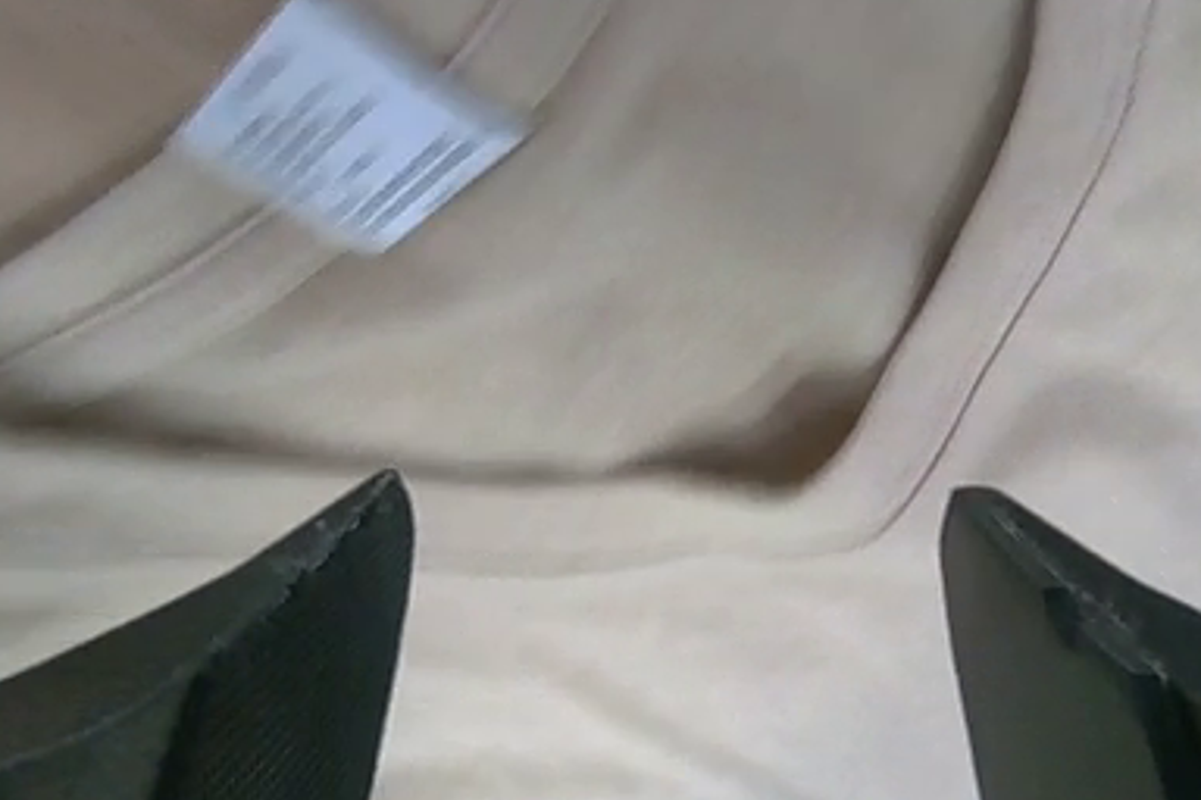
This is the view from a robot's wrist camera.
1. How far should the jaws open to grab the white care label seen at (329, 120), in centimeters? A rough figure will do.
roughly 3 centimeters
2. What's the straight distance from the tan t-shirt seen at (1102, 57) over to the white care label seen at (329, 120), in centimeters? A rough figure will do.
roughly 10 centimeters
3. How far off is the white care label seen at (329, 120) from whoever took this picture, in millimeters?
roughly 149 millimeters
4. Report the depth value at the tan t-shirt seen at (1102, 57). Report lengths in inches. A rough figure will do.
roughly 7 inches
